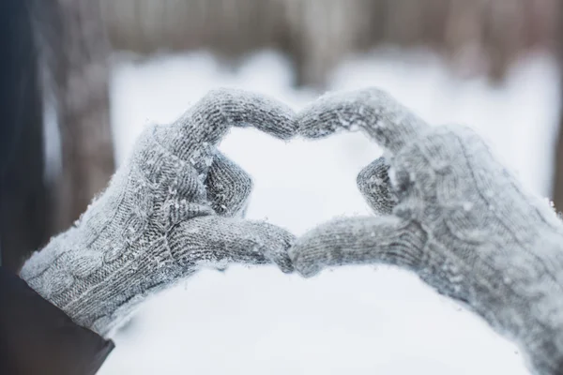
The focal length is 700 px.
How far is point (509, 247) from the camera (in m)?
0.36
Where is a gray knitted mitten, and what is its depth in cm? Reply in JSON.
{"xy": [163, 216], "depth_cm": 39.8}
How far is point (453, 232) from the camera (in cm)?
36.0
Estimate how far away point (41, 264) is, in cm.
44.7
